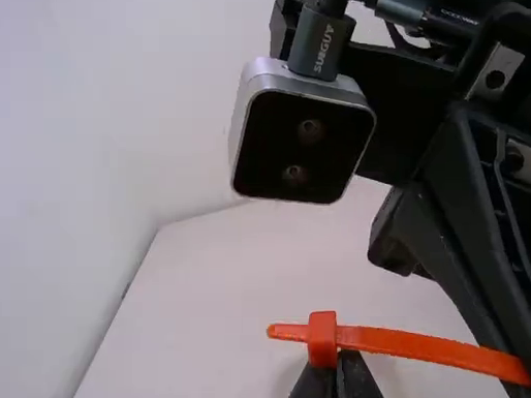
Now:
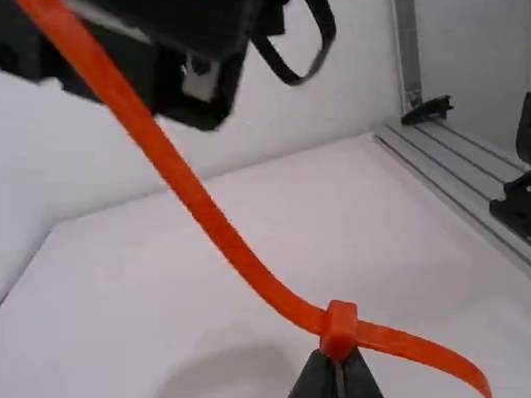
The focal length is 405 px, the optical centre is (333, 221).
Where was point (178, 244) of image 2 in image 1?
[270, 251]
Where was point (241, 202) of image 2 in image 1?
[324, 214]
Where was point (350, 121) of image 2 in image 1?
hidden
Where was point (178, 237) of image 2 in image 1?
[270, 244]
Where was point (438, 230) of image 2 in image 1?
hidden
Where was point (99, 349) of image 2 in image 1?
[213, 339]
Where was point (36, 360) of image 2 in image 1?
[161, 344]
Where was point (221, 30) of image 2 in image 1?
moved
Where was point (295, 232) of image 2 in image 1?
hidden
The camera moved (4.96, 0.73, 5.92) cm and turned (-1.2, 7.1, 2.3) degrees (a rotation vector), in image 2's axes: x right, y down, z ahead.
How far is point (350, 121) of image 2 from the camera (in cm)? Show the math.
Same point in image 1: hidden, so can't triangulate
Estimated depth: about 87.6 cm
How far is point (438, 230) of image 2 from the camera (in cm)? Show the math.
Same point in image 1: hidden, so can't triangulate
Estimated depth: about 53.4 cm
